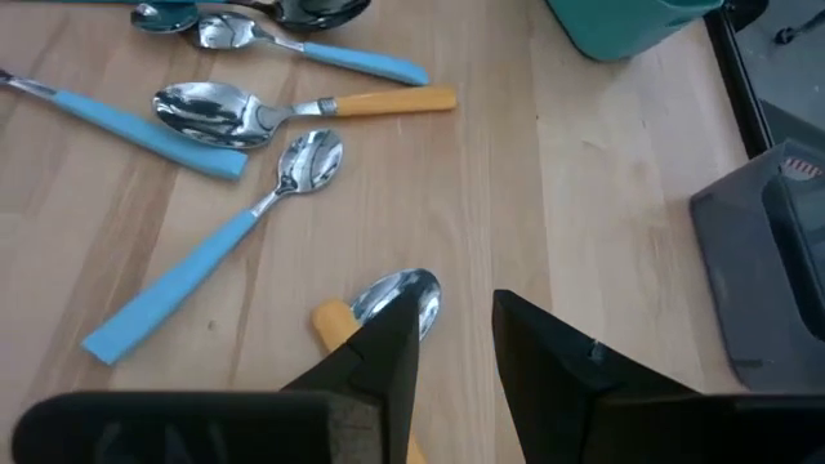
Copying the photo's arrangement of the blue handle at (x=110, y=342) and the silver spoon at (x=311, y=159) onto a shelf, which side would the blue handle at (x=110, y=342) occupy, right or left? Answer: left
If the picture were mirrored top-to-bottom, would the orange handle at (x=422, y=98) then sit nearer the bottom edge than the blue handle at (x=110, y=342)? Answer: yes
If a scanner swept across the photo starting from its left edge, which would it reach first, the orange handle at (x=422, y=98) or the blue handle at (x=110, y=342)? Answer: the blue handle
